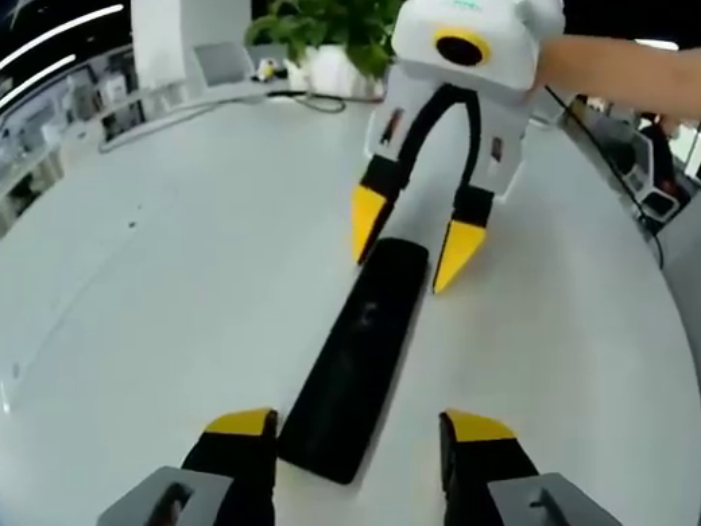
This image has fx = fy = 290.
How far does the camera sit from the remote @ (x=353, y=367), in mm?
136

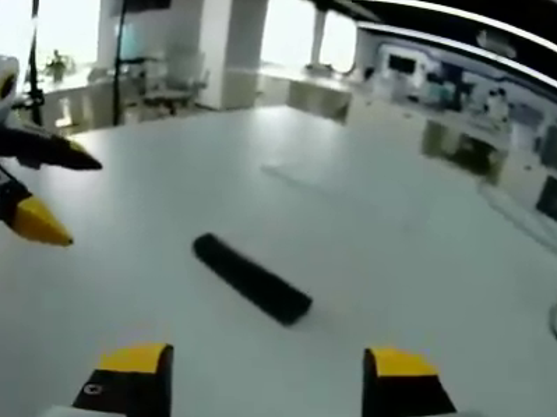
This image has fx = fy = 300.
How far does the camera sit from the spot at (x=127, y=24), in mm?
1457

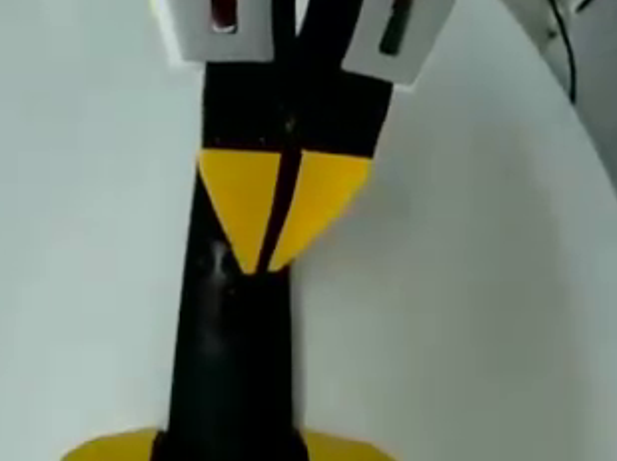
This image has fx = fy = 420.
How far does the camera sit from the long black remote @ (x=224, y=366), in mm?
132

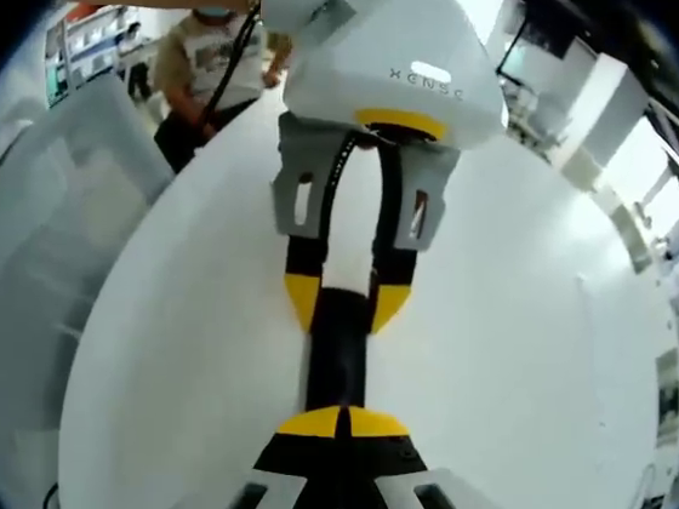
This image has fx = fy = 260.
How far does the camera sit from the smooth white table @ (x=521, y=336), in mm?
203

